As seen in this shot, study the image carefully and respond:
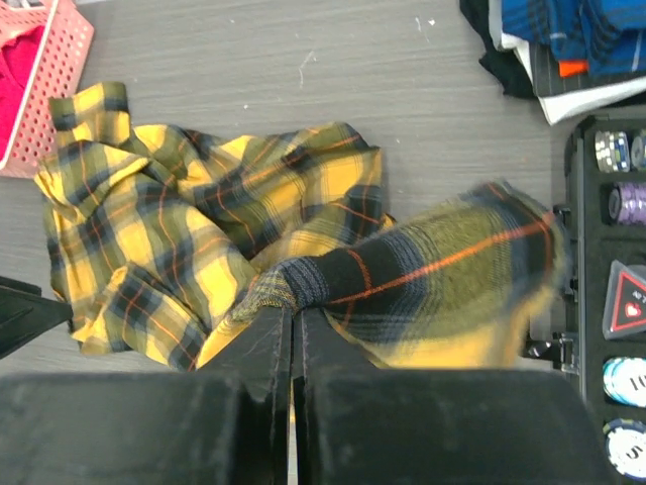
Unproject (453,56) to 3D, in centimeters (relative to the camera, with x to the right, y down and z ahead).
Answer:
(15.8, -22.5, 53.6)

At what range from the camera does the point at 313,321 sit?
10.9 centimetres

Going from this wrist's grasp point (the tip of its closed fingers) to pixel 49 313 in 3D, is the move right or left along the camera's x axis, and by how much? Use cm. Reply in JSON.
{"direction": "left", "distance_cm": 22.8}

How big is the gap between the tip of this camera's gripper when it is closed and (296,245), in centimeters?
31.5

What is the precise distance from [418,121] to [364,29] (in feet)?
0.504

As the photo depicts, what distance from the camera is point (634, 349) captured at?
379 millimetres

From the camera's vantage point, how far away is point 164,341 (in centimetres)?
47.9

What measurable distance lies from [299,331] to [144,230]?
466mm

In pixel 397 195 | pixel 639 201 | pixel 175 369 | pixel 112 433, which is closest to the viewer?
pixel 112 433

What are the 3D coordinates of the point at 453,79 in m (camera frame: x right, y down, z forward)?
(0.156, -0.194, 0.529)

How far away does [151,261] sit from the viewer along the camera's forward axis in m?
0.517

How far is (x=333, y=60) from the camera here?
0.578m

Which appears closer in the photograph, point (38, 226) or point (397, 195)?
point (397, 195)

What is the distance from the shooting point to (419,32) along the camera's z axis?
0.554 metres

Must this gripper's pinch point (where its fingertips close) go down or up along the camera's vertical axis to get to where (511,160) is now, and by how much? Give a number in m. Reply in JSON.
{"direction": "up", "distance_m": 0.111}

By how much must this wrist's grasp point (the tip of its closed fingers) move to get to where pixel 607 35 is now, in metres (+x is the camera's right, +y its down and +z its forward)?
(0.224, -0.175, 0.189)

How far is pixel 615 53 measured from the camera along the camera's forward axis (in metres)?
0.361

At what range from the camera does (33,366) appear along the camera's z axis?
59.0 centimetres

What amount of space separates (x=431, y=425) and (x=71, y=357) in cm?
66.6

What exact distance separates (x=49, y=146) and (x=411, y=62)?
21.47 inches

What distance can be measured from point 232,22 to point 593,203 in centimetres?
52.6

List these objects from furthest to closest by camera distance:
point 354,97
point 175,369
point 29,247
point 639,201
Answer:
point 29,247
point 354,97
point 175,369
point 639,201

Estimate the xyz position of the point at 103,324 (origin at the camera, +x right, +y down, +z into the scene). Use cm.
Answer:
(-28.1, 10.5, 54.2)

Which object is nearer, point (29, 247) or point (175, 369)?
point (175, 369)

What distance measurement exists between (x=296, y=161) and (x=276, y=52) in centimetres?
20.5

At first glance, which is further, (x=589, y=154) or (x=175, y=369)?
(x=175, y=369)

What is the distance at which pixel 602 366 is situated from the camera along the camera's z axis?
383 mm
